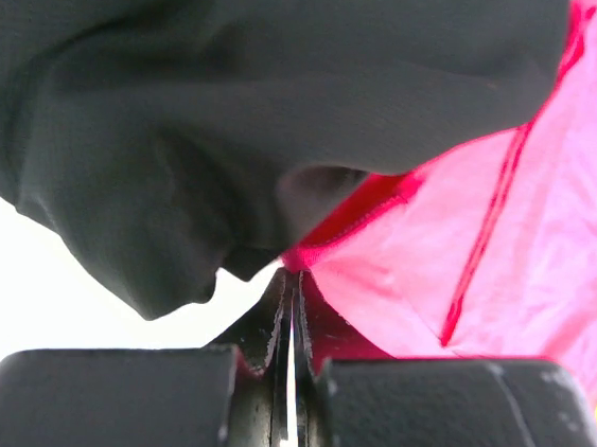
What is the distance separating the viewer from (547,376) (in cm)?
3.3

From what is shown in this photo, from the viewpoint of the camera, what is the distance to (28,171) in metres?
0.086

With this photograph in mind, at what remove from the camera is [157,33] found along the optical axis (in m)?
0.089

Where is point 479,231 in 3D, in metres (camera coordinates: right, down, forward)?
(0.102, 0.005, 0.234)

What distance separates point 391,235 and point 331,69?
0.107 m

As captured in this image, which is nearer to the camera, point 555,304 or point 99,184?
point 99,184

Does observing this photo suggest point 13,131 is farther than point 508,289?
No

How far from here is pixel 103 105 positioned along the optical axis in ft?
0.275

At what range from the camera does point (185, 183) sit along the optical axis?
0.096m

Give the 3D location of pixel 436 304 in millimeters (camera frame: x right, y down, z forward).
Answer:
(79, 47, 238)

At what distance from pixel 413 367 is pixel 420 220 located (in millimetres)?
179

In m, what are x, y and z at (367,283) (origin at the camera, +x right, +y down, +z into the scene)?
(0.033, 0.029, 0.202)

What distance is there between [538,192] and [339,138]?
0.672 ft

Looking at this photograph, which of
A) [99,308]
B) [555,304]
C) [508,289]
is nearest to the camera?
[99,308]

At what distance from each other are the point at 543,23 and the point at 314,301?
12.0 cm

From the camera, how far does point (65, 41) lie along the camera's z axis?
0.082 m

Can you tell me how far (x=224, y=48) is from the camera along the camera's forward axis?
0.096m

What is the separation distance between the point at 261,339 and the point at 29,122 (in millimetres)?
65

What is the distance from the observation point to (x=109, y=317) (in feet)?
0.439

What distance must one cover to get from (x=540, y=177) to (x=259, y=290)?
19.2cm

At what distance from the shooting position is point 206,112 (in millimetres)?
93

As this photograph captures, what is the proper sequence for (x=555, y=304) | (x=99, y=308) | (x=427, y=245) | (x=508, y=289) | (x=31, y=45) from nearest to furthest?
1. (x=31, y=45)
2. (x=99, y=308)
3. (x=427, y=245)
4. (x=508, y=289)
5. (x=555, y=304)

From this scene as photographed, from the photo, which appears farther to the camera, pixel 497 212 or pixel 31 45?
pixel 497 212
